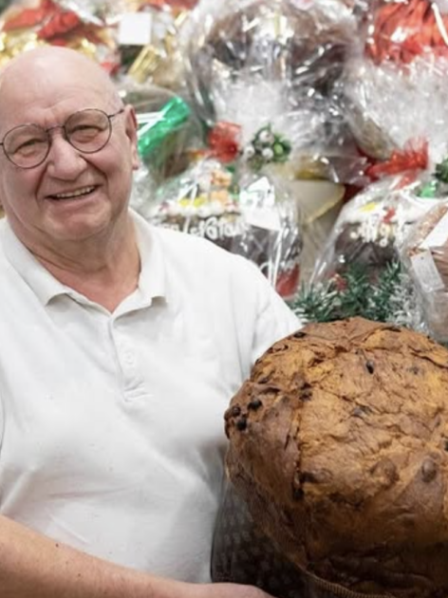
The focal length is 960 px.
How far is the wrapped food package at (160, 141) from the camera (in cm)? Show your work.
Edge pixels: (129, 84), (143, 214)
True size ≈ 31.3 cm
Size in pixels = sqrt((143 - 129)^2 + (214 - 84)^2) = 131 px
Distance from the camera = focal length * true size / size in pixels = 960 * 31.3 / 131 = 229.4 cm
